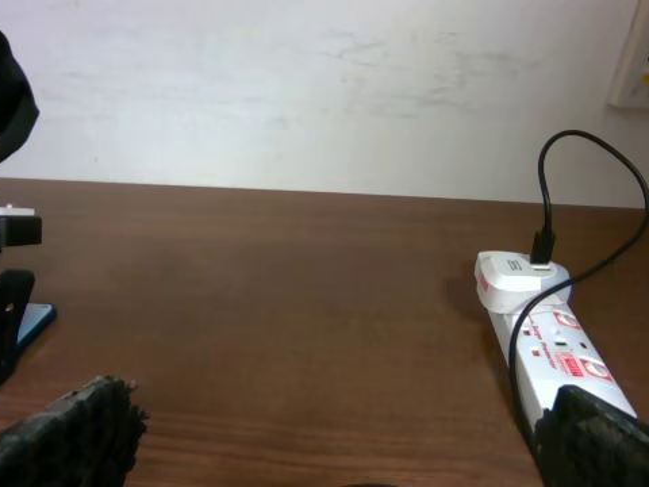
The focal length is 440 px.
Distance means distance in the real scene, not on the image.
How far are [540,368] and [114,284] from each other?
0.374m

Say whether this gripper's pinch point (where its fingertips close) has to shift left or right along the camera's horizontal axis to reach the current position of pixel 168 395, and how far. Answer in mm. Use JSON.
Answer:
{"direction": "left", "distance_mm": 112}

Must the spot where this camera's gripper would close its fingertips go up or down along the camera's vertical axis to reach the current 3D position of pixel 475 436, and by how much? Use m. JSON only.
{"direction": "down", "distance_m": 0.091}

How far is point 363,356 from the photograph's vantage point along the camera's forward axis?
343mm

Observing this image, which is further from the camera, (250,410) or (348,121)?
(348,121)

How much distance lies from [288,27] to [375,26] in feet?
0.342

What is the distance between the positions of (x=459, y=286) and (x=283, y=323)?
0.587ft

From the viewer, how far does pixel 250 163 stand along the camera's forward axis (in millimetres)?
618

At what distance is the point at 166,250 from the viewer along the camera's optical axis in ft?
1.576

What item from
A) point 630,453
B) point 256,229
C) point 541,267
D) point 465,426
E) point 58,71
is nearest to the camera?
point 630,453

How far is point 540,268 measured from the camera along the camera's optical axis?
35.4 cm

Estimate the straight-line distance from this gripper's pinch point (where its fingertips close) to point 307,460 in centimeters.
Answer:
19.7

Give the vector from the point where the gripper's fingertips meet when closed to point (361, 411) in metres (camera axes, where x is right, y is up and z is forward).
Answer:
(0.021, -0.080, 0.202)

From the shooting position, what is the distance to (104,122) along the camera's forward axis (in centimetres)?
60.6

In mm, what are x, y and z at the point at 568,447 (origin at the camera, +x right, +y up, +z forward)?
(49, -41, 85)

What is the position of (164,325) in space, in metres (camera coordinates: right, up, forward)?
(-0.133, -0.068, 0.372)

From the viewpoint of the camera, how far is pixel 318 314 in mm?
389

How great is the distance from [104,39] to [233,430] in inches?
20.02

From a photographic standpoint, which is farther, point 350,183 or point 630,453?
point 350,183

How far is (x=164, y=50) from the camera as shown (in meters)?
0.554

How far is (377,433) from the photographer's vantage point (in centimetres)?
28.2

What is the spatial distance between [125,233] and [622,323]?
20.51 inches

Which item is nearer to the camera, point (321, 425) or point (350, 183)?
point (321, 425)

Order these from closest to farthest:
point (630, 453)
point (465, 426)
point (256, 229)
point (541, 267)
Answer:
point (630, 453), point (465, 426), point (541, 267), point (256, 229)

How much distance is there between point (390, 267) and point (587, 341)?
0.638 ft

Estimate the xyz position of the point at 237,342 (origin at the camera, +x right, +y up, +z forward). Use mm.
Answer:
(-69, -79, 355)

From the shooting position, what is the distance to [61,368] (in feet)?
1.078
